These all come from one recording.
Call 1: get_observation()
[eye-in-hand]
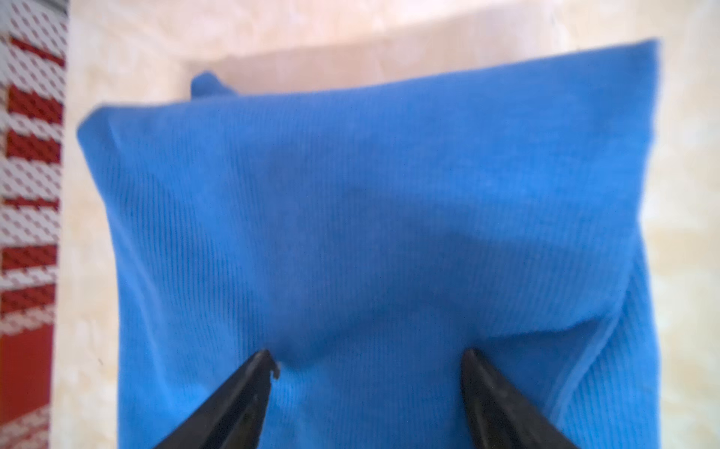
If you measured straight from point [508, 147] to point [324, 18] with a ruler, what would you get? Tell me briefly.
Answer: From point [508, 147] to point [324, 18] it is 9.6 cm.
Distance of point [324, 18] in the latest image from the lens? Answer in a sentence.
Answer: The camera's distance to point [324, 18] in the latest image comes out to 11.4 cm.
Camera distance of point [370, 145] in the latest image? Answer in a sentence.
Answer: The camera is separated from point [370, 145] in the latest image by 8.7 cm.
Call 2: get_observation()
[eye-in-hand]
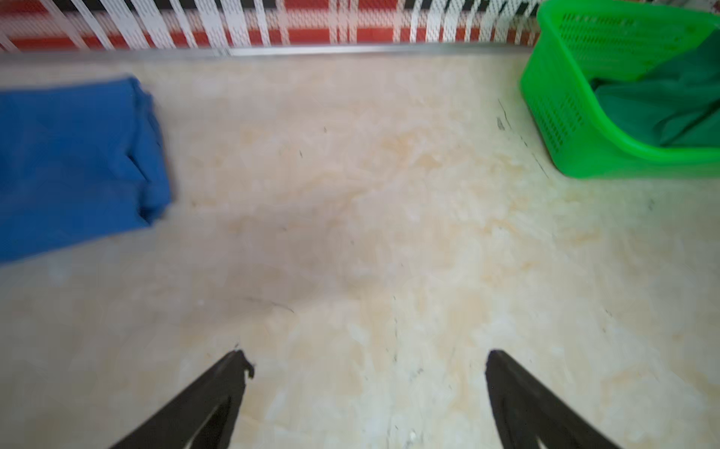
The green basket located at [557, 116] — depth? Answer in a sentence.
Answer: The scene depth at the green basket located at [557, 116] is 33.6 cm.
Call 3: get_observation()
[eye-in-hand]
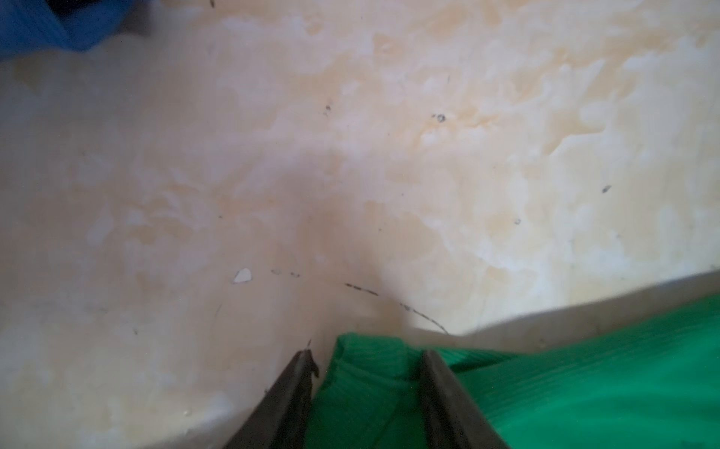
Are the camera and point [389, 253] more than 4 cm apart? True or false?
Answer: true
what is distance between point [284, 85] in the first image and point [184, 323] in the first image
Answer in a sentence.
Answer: Point [284, 85] in the first image and point [184, 323] in the first image are 10.6 cm apart.
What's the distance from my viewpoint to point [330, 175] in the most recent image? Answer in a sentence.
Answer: Point [330, 175] in the most recent image is at a depth of 10.3 cm.
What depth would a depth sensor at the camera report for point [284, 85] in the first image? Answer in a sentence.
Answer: The camera is separated from point [284, 85] in the first image by 12.0 cm.
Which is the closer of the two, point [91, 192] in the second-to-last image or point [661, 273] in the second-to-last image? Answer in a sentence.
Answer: Of point [661, 273] in the second-to-last image and point [91, 192] in the second-to-last image, the one nearer the lens is point [91, 192] in the second-to-last image.
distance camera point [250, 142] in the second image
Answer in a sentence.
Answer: In camera coordinates, point [250, 142] in the second image has a depth of 31.6 cm.
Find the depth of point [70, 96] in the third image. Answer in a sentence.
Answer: The camera's distance to point [70, 96] in the third image comes out to 9.9 cm.
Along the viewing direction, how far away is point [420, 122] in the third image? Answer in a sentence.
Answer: The range from the camera to point [420, 122] in the third image is 10.4 cm.
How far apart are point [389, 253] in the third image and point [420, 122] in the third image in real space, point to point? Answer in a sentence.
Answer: Measured in 3D, the distance from point [389, 253] in the third image to point [420, 122] in the third image is 5.2 cm.
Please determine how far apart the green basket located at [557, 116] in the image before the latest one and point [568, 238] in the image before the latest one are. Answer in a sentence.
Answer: The vector from the green basket located at [557, 116] in the image before the latest one to point [568, 238] in the image before the latest one has a length of 15.2 cm.
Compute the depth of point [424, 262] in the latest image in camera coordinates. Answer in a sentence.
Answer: The camera's distance to point [424, 262] in the latest image comes out to 10.5 cm.
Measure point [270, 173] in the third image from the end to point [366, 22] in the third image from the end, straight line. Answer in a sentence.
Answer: The actual distance between point [270, 173] in the third image from the end and point [366, 22] in the third image from the end is close to 7.5 cm.
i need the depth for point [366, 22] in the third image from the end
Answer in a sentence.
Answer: The z-distance from the camera to point [366, 22] in the third image from the end is 10.9 cm.
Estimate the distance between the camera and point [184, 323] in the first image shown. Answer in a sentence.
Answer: Point [184, 323] in the first image shown sits 10.1 cm from the camera.
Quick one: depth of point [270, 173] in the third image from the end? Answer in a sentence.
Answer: Point [270, 173] in the third image from the end has a depth from the camera of 9.1 cm.
